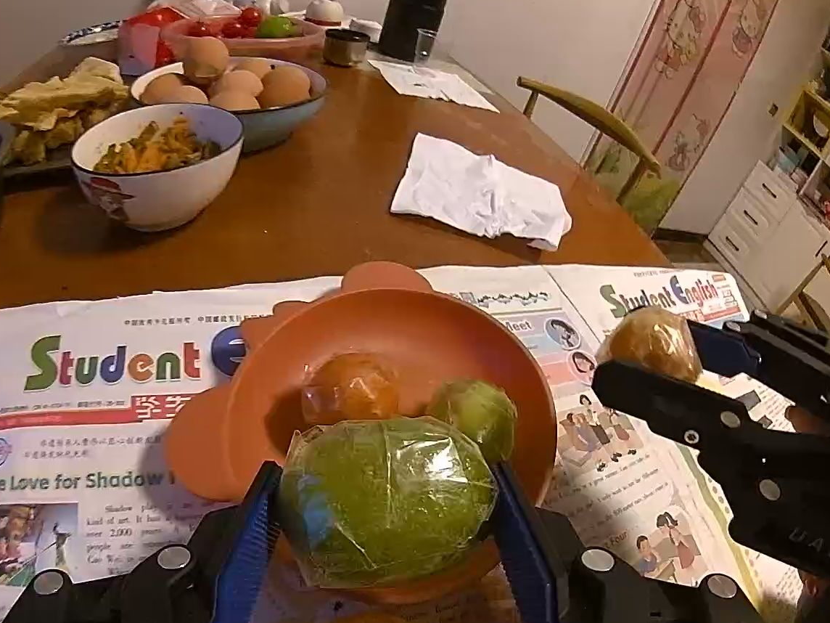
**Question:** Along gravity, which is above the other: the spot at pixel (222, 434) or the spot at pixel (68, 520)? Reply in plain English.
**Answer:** The one that's higher is the spot at pixel (222, 434).

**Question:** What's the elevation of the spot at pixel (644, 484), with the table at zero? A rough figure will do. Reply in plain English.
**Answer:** Relative to the table, the height of the spot at pixel (644, 484) is 0 centimeters.

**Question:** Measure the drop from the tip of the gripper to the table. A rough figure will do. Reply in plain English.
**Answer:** The fingertips are 6 centimeters off the table.

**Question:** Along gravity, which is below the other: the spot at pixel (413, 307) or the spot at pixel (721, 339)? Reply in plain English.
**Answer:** The one that's lower is the spot at pixel (413, 307).

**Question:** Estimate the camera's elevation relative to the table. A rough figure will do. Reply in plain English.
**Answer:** The camera is 18 centimeters above the table.

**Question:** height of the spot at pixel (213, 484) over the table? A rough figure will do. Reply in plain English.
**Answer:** Measured up from the table, the spot at pixel (213, 484) is at 3 centimeters.

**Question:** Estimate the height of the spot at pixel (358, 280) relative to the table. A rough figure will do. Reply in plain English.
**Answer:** Relative to the table, the height of the spot at pixel (358, 280) is 3 centimeters.

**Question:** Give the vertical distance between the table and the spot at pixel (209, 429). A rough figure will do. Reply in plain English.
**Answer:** The spot at pixel (209, 429) is 3 centimeters above the table.

